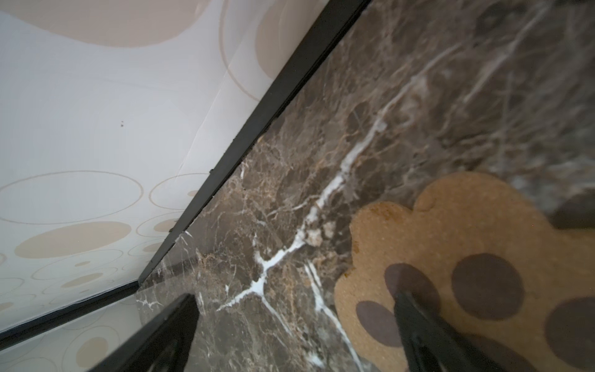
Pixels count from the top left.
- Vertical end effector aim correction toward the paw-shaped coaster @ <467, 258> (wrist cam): up
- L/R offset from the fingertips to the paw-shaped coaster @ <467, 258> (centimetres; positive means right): 6.7
